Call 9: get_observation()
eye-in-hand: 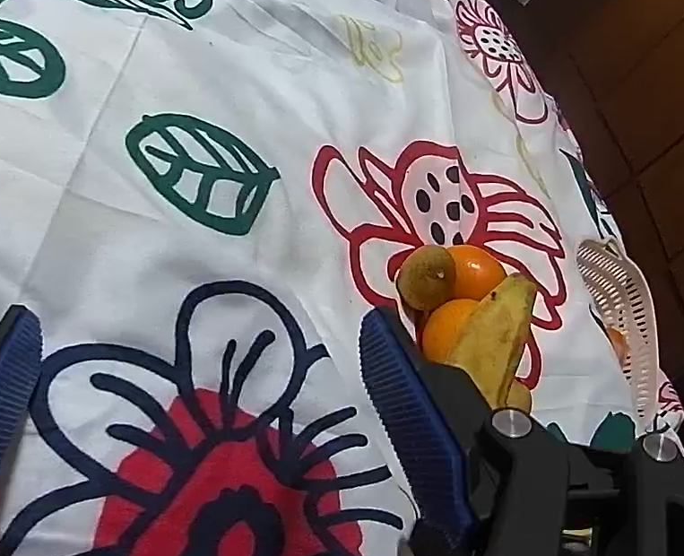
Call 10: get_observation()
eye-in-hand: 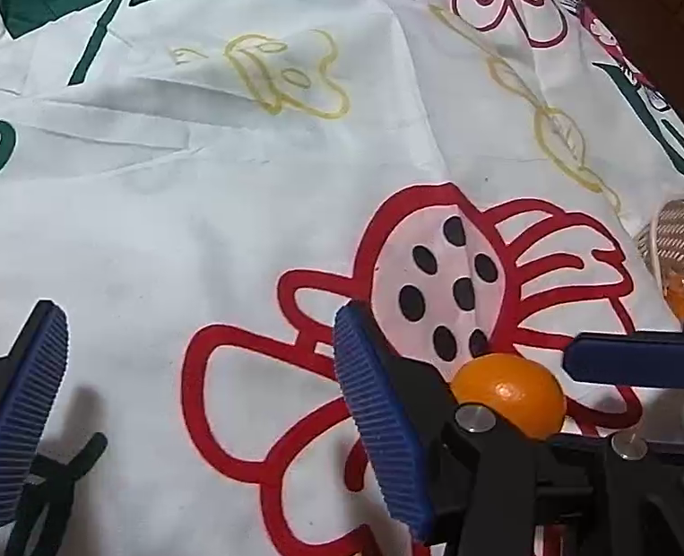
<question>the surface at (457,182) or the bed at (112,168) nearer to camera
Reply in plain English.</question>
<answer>The bed at (112,168) is nearer the lens.</answer>
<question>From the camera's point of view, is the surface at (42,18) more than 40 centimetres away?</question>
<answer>No</answer>
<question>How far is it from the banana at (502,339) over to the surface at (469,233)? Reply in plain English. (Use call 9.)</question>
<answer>Close to 12.4 centimetres.</answer>
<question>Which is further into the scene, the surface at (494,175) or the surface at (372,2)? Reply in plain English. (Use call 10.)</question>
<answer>Probably the surface at (372,2).</answer>
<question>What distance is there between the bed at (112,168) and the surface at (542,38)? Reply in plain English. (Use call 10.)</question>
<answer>Estimated: 42.8 centimetres.</answer>
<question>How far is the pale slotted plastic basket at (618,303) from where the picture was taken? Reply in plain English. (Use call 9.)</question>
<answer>Around 53.3 centimetres.</answer>
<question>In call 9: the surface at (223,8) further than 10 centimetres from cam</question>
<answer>Yes</answer>
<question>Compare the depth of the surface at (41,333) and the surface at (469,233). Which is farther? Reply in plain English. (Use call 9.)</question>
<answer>The surface at (469,233) is further away.</answer>
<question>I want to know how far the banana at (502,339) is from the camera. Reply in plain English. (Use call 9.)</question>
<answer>Looks like 20.2 centimetres.</answer>
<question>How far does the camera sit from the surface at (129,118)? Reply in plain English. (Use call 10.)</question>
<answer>About 19.7 centimetres.</answer>
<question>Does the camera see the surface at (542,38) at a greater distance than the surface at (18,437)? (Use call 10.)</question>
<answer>Yes</answer>
